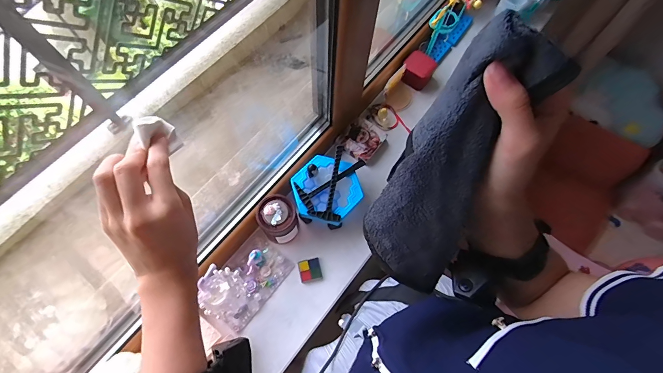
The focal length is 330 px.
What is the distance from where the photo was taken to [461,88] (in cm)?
20.0

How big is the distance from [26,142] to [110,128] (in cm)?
25.9

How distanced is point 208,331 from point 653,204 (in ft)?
5.113

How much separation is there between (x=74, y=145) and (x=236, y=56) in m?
0.713

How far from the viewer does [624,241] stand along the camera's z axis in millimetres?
1395

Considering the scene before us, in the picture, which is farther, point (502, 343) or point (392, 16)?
point (392, 16)

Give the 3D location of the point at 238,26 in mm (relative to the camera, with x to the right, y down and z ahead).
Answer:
(-405, -699, 1459)

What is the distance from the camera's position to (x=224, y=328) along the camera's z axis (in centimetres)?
57.7

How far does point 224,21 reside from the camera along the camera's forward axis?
4.629 feet

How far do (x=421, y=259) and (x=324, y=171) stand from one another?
368mm

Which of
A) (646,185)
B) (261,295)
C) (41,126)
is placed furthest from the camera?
(646,185)

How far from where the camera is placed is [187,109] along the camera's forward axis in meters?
1.466

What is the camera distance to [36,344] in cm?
42.6

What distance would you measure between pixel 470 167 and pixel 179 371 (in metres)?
0.256

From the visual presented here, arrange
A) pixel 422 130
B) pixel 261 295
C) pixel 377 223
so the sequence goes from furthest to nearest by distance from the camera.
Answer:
pixel 261 295
pixel 377 223
pixel 422 130

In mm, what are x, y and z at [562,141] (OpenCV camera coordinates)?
(851, -166, 1230)

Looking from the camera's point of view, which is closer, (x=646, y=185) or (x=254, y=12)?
(x=646, y=185)

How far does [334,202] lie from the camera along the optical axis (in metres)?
0.605

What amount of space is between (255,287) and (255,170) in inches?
8.27

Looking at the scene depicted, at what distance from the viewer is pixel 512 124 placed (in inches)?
7.49

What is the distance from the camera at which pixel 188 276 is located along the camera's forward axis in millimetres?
281

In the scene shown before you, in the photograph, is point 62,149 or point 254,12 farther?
point 254,12

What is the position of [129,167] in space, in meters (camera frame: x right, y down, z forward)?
(-0.145, -0.014, 0.241)
